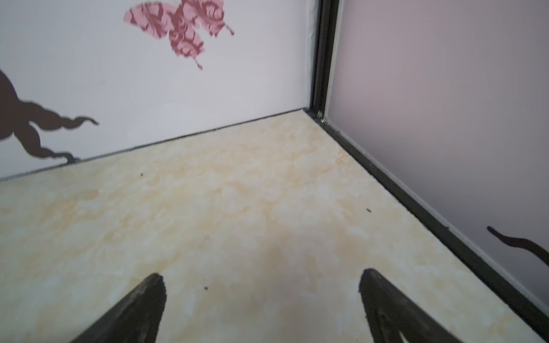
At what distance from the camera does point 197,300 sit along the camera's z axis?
20.3cm

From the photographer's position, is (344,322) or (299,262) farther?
(299,262)

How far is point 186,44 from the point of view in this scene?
37.8cm

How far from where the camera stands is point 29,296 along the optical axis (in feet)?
0.68

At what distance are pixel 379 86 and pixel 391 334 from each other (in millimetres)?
362

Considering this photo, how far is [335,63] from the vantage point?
44.5 cm

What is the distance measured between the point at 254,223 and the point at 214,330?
11.1cm

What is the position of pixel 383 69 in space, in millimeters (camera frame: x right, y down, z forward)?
(178, -158, 343)

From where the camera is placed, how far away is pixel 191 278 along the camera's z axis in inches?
8.56

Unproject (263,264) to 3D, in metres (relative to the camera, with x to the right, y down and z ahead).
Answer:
(-0.013, 0.096, 0.228)

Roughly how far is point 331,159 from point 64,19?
0.48 meters

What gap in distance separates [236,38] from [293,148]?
0.24 metres

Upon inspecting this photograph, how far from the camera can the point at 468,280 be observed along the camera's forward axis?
214 millimetres

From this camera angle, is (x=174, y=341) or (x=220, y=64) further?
(x=220, y=64)

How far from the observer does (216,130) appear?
1.413 ft

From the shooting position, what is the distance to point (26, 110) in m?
0.34

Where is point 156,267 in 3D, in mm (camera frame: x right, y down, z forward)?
(-135, 103, 226)

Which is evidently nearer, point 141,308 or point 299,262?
point 141,308

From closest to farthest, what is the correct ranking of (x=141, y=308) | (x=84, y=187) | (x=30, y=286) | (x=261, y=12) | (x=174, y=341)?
(x=141, y=308), (x=174, y=341), (x=30, y=286), (x=84, y=187), (x=261, y=12)

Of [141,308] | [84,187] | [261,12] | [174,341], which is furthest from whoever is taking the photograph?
[261,12]

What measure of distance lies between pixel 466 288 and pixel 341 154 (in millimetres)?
211

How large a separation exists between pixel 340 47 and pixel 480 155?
29.7 cm

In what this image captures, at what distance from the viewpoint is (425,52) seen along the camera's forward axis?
0.28 meters
